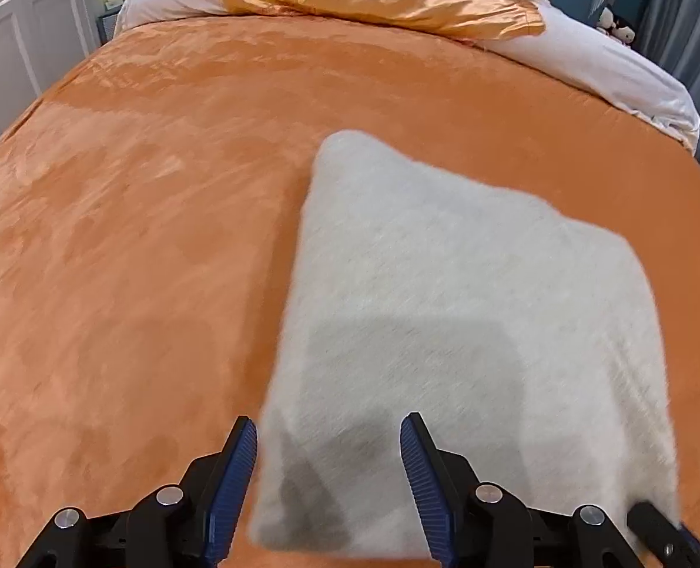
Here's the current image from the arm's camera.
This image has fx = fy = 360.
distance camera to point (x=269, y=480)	12.6 cm
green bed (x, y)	Green bed not visible
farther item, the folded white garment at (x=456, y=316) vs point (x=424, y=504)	The folded white garment at (x=456, y=316)
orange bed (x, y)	(x=104, y=268)
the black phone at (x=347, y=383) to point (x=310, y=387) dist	No black phone in this image
